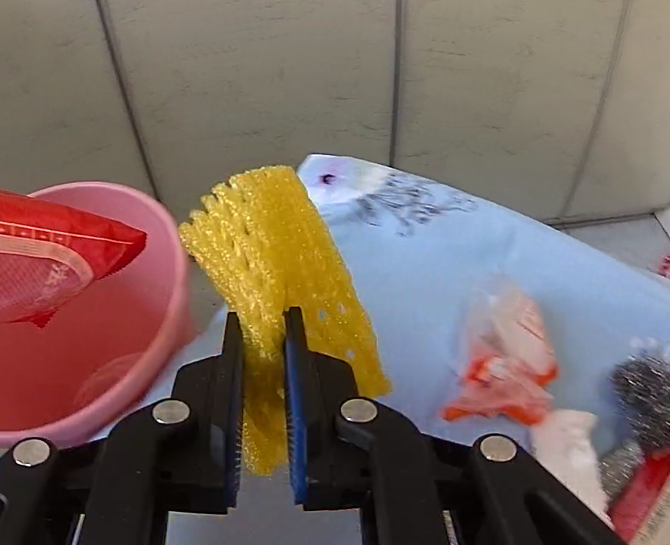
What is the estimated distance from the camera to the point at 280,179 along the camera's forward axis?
0.431 ft

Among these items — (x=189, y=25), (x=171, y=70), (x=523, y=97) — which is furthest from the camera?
(x=523, y=97)

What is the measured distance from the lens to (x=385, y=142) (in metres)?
0.693

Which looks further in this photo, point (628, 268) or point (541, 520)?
point (628, 268)

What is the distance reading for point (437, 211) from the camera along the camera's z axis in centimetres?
30.3

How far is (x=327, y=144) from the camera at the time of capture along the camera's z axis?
68.5cm

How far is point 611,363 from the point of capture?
0.238 metres

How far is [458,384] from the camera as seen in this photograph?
0.238 m

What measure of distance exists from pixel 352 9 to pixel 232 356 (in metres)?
0.550

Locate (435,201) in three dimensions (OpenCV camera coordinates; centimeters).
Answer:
(7.1, -4.7, 30.8)

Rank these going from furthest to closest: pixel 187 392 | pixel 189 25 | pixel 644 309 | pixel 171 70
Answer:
1. pixel 171 70
2. pixel 189 25
3. pixel 644 309
4. pixel 187 392

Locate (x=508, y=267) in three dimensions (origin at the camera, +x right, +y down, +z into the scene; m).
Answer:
(0.113, 0.000, 0.280)

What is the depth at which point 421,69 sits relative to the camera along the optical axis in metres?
0.597

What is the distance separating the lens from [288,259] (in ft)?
0.408

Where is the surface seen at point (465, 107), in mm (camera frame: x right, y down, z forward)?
(210, -247, 655)

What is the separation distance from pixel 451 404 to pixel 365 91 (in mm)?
519

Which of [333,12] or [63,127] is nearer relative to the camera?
[333,12]

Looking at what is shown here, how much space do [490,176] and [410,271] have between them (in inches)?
22.39

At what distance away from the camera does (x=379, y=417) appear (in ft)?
0.272

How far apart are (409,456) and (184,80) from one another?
0.617 metres

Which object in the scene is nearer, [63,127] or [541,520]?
[541,520]

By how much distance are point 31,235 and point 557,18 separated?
2.311ft
